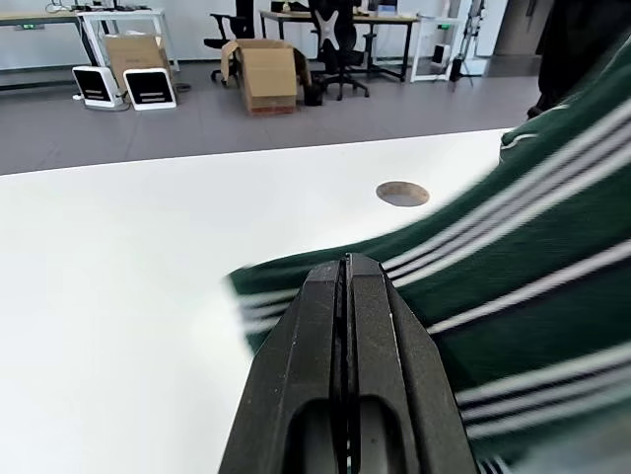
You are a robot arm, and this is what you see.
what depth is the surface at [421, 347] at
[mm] 61 millimeters
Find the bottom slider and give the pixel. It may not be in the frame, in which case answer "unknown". unknown
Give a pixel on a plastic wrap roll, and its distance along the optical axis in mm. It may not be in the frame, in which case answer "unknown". unknown
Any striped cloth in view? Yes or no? yes
